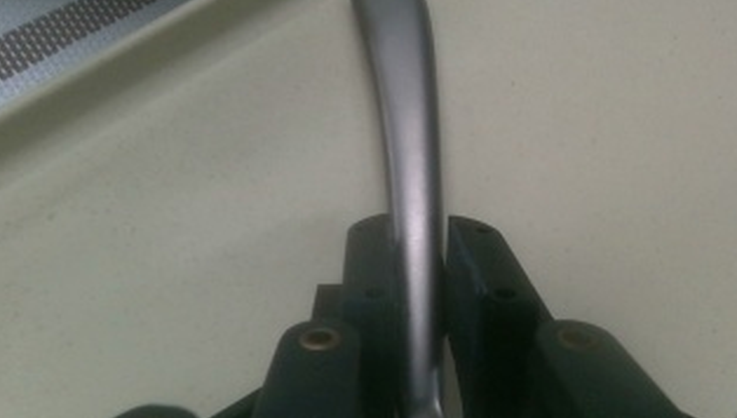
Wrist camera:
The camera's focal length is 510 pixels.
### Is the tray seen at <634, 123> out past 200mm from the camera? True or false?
false

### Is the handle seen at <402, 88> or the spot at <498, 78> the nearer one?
the handle seen at <402, 88>

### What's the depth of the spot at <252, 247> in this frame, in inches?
4.6in

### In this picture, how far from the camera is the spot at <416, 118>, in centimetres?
10.3cm

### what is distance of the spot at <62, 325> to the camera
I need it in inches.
4.3in

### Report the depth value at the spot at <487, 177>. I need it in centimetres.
12.4cm

